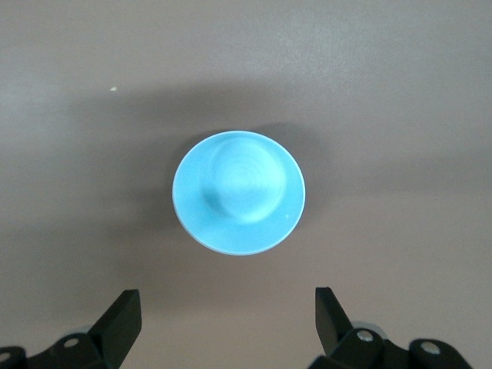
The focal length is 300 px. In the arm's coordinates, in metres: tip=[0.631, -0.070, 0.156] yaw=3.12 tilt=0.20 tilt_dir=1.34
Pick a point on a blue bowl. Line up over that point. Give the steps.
Blue bowl: at (240, 190)
Going straight down, the gripper lands at: (242, 195)
Error right in the image ~ -0.002 m
Error up in the image ~ 0.005 m
Image right, in the arm's axes = (cos(yaw), sin(yaw)) = (cos(3.12), sin(3.12)) = (-1.000, 0.022)
Image up, in the arm's axes = (-sin(yaw), cos(yaw)) = (-0.022, -1.000)
Move = error right * image right + error up * image up = -0.002 * (-1.000, 0.022) + 0.005 * (-0.022, -1.000) = (0.002, -0.005) m
New position = tip + move = (0.631, -0.070) + (0.002, -0.005) = (0.633, -0.075) m
Distance to move = sqrt(0.002**2 + (-0.005)**2) = 0.005 m
Lined up already (within 0.02 m)? 0.005 < 0.02, so yes
